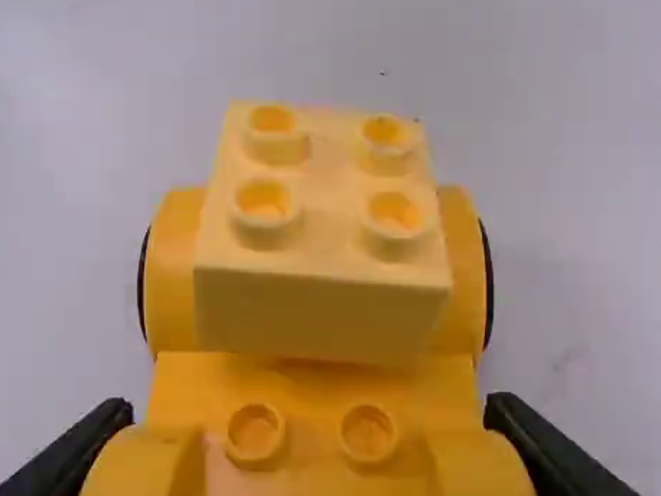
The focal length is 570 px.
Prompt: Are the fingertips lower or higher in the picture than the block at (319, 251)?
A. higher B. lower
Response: B. lower

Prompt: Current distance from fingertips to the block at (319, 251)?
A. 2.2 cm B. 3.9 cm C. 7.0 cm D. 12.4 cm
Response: B. 3.9 cm

